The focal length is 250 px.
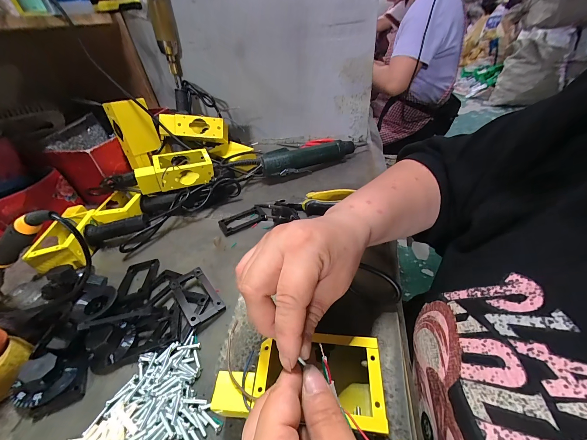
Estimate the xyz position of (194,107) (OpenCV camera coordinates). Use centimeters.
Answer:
(-25.4, -29.0, 64.3)

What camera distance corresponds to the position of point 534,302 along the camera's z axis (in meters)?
0.168

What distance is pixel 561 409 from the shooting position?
14.4 cm

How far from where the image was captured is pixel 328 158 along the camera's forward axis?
542 millimetres

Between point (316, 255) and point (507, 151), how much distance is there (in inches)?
8.43

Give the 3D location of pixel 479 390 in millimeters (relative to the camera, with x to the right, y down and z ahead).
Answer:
(127, 117, 172)

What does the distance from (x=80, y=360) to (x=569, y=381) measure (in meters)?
0.400

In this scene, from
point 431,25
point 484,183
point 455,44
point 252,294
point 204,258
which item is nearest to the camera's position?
point 252,294

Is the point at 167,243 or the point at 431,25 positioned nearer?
the point at 167,243

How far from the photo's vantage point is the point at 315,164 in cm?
54.3

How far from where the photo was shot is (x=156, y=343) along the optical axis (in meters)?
0.261

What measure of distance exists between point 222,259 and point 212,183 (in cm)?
16.4

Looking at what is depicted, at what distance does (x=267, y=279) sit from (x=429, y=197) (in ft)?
0.719

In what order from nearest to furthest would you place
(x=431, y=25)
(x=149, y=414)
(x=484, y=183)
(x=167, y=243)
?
(x=149, y=414) < (x=484, y=183) < (x=167, y=243) < (x=431, y=25)

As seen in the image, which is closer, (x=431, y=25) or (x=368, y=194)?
(x=368, y=194)

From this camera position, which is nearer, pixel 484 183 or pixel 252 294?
pixel 252 294

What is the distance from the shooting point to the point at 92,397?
0.778 feet

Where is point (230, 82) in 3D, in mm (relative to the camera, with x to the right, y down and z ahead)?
(-146, -322, 584)

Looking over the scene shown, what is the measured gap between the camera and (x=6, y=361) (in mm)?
239

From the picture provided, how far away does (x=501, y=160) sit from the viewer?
232 mm

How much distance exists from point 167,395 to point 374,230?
23.7 centimetres

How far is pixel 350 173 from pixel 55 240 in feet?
1.767

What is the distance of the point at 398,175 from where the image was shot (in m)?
0.293
